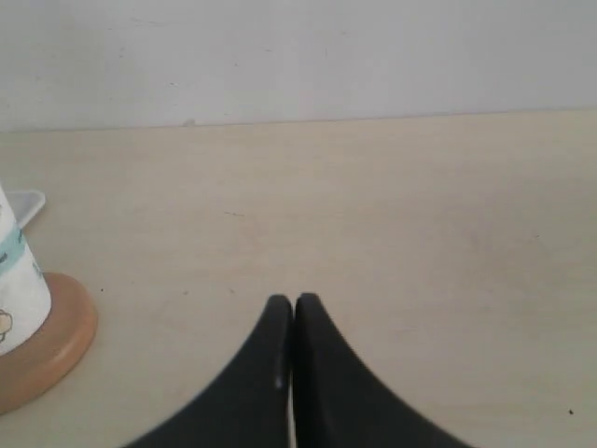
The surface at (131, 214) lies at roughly 50 centimeters from the camera.
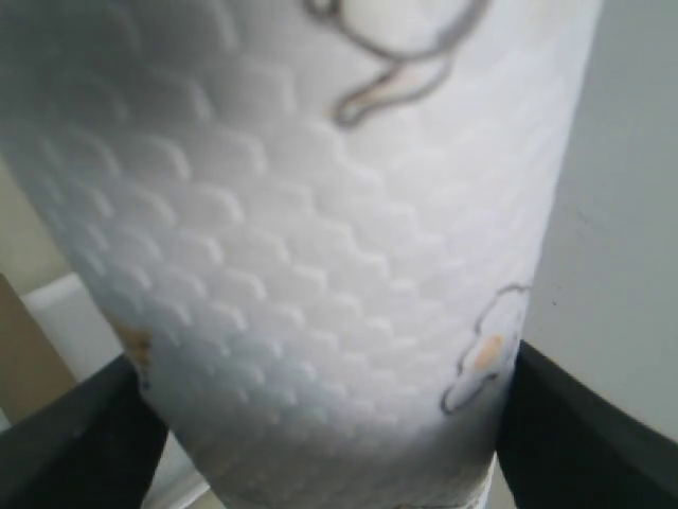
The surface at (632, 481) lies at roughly 7 centimeters from the camera.
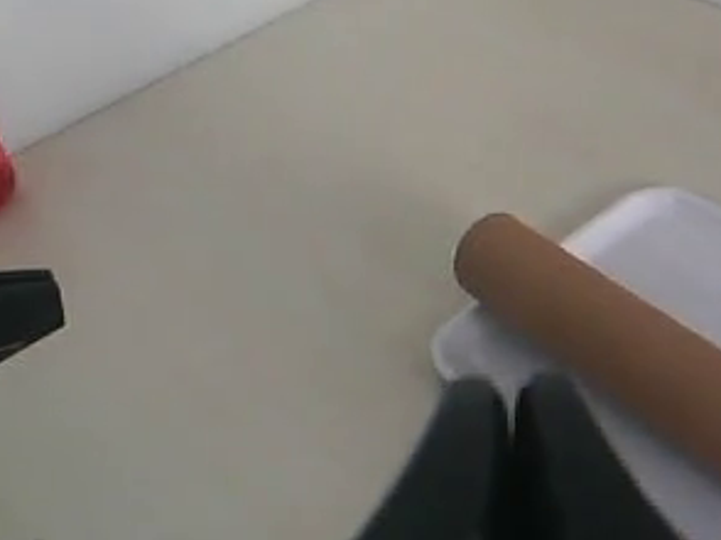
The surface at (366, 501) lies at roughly 64 centimeters from the camera.
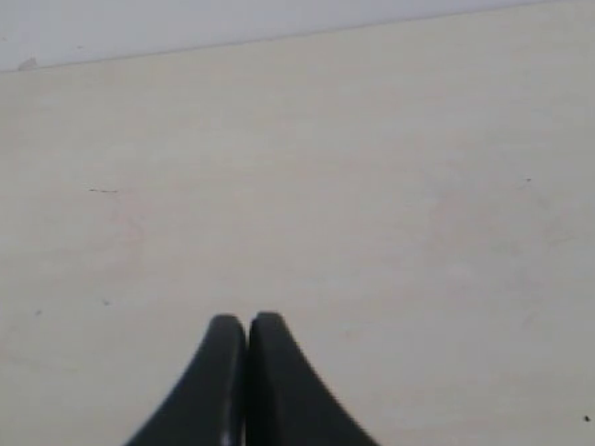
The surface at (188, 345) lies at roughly 35 centimeters from the camera.
